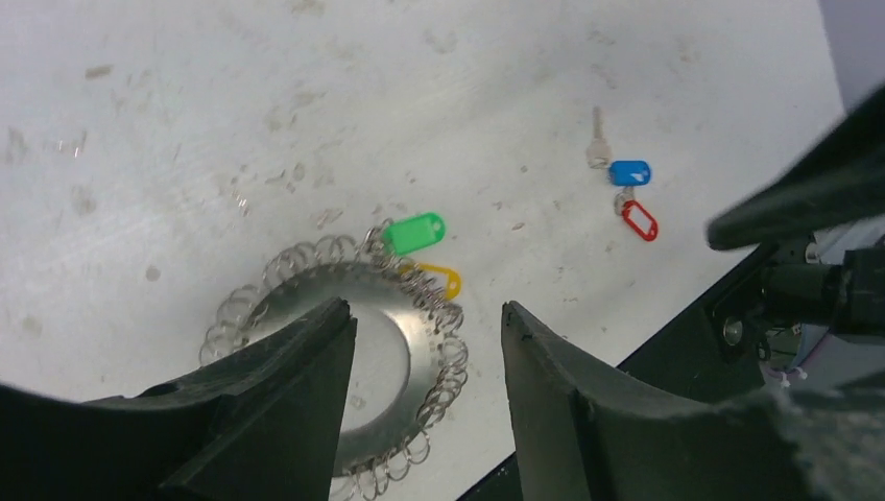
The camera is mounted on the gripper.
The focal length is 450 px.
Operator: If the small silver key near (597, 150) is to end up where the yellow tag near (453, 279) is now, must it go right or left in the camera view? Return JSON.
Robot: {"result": "left"}
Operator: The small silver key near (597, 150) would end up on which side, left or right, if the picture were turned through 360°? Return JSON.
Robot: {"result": "right"}
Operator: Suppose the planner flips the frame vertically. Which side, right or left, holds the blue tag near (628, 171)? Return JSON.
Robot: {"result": "right"}
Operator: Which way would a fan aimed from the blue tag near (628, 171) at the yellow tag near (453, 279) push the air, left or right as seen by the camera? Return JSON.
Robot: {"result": "left"}
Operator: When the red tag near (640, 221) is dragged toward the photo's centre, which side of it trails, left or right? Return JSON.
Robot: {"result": "right"}
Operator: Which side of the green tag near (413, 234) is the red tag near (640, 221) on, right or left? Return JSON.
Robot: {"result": "right"}
